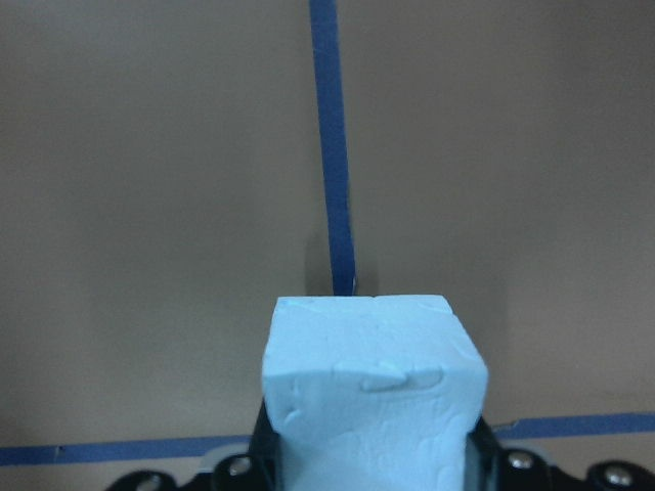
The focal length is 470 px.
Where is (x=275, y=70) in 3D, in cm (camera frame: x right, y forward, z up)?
(-2.2, 18.4, 6.7)

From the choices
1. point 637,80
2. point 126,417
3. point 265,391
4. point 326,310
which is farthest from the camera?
point 126,417

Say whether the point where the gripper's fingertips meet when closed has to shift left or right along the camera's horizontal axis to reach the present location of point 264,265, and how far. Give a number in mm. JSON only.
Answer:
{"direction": "left", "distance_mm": 40}

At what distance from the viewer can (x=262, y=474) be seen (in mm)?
109

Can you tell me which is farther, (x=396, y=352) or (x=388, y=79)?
(x=388, y=79)

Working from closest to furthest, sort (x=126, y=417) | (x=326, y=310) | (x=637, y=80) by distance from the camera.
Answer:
1. (x=326, y=310)
2. (x=637, y=80)
3. (x=126, y=417)

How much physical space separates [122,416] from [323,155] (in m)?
0.149

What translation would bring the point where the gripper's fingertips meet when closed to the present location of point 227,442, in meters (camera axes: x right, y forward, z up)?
(-0.059, 0.055, -0.031)

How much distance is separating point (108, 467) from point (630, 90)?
276 mm

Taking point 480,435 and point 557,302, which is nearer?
point 480,435

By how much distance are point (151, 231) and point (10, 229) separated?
0.062 meters

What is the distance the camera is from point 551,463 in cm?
10.6

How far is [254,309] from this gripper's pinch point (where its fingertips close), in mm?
69

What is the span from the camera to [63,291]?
0.205 metres

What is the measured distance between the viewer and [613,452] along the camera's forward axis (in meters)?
0.207

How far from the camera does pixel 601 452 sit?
0.207m

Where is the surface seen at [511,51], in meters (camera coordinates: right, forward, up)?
(0.067, 0.178, 0.072)

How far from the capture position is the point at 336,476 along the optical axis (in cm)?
13.0

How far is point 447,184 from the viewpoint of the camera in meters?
0.189

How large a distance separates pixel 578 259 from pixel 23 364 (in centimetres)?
24.6

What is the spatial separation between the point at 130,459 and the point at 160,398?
36mm

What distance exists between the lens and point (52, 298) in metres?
0.206

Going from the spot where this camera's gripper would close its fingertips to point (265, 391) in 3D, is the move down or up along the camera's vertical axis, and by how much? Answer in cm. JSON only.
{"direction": "up", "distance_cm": 2.1}

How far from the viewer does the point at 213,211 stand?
195 millimetres

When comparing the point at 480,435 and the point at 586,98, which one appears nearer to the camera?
the point at 480,435

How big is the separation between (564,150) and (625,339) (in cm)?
8.4

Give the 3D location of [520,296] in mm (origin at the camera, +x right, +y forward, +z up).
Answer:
(77, 196, -22)
